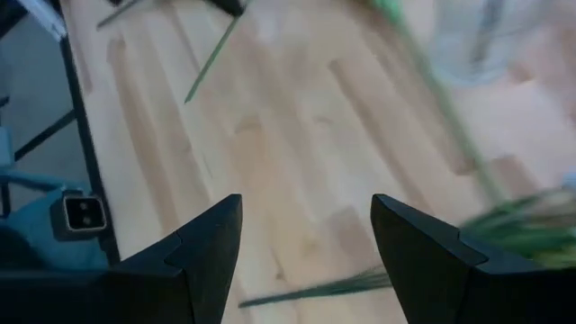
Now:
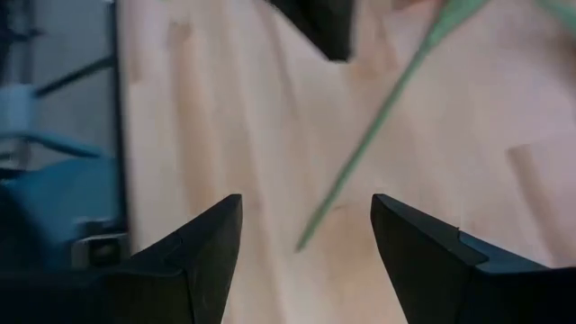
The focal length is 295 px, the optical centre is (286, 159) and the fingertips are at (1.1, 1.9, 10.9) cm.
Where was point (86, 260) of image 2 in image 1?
[66, 216]
